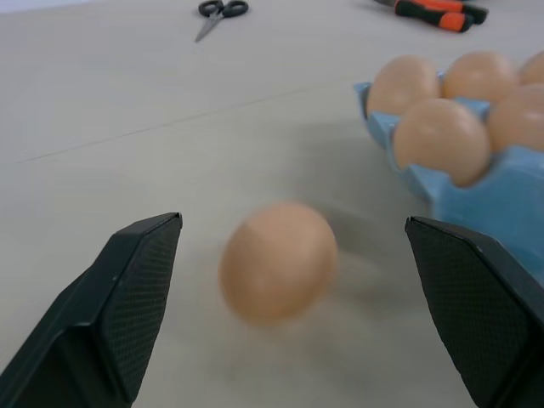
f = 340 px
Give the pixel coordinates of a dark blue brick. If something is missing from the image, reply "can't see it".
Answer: can't see it
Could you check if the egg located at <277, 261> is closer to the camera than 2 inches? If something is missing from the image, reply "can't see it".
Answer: Nope
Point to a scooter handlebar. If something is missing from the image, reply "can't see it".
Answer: can't see it
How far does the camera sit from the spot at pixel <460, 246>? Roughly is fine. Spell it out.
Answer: Three inches
